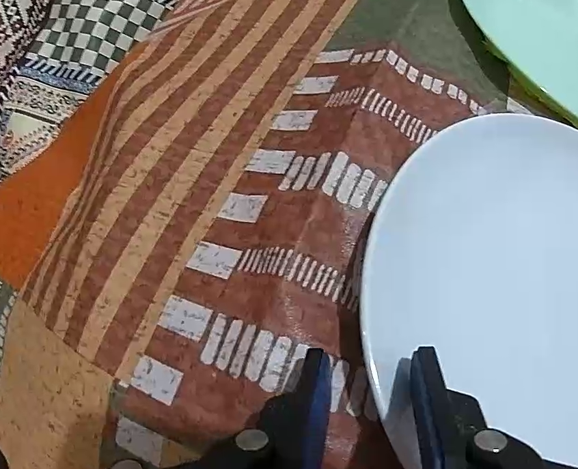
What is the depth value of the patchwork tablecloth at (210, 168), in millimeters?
181 mm

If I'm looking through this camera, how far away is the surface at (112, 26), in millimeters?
356 mm

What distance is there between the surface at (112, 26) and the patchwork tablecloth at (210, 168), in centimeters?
29.0 cm

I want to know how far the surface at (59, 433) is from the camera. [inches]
5.5 in

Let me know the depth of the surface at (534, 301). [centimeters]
13.6 cm

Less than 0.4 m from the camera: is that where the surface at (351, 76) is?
Yes

